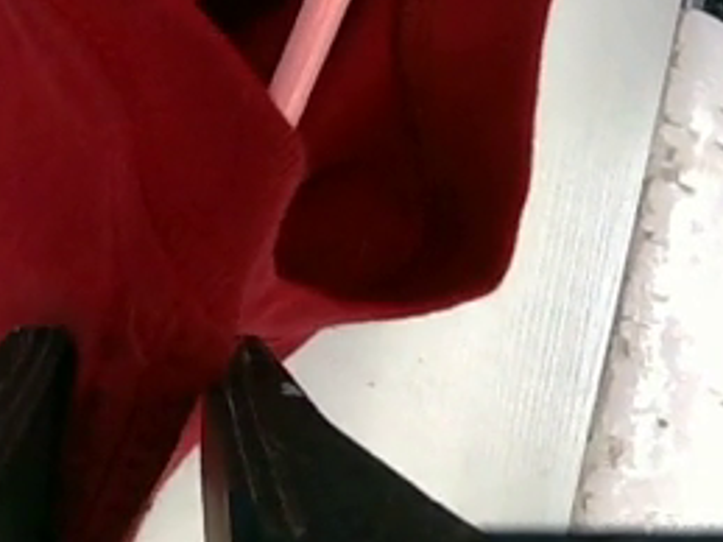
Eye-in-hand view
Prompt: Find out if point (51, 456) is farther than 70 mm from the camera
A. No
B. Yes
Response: B

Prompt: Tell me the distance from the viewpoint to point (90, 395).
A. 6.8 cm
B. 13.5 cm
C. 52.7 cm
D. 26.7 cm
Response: B

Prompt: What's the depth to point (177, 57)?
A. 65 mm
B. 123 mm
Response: B

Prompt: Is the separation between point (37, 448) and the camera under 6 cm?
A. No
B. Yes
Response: A

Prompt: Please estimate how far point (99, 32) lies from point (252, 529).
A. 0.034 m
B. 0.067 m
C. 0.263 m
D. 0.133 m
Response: B

